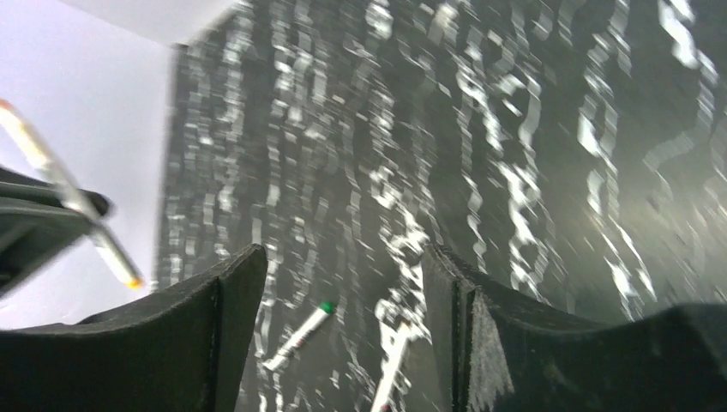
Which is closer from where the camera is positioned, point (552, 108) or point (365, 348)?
point (552, 108)

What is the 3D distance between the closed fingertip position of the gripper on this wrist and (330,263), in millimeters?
268

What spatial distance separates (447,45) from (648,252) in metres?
0.239

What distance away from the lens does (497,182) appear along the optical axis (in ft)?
0.987

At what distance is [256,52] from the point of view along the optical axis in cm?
57.7

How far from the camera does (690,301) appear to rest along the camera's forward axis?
216 mm

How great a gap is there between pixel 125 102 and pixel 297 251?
566 millimetres

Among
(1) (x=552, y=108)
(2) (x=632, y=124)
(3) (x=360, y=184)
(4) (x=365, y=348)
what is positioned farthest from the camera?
(3) (x=360, y=184)

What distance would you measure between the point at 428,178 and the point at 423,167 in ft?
0.039

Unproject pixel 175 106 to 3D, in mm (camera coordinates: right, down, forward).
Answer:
(-388, -213, 760)

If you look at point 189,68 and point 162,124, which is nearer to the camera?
point 189,68

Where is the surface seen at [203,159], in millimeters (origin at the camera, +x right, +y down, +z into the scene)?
(-279, -88, 645)

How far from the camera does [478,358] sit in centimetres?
8.3

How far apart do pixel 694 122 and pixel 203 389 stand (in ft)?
0.962

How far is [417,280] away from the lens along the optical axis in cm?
33.7

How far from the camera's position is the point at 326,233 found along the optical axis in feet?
1.388

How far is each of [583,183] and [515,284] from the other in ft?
0.288

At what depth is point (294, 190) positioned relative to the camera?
18.51 inches

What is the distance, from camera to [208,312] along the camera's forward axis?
0.091 metres

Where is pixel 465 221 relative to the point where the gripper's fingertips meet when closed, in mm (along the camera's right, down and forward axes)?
(95, -7, 166)

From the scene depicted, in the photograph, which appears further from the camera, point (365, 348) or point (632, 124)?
point (365, 348)

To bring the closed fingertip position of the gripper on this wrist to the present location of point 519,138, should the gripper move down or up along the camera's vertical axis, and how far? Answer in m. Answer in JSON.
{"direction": "up", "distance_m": 0.074}

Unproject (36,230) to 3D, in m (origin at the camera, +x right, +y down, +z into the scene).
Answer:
(-0.194, 0.012, 0.218)

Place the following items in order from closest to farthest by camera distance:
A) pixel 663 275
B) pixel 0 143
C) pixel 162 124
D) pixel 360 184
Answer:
pixel 663 275, pixel 360 184, pixel 0 143, pixel 162 124

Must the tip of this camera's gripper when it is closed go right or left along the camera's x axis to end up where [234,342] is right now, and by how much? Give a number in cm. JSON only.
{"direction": "left", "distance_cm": 3.0}

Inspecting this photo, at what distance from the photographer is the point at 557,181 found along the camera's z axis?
27.2cm

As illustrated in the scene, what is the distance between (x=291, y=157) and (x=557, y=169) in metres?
0.320
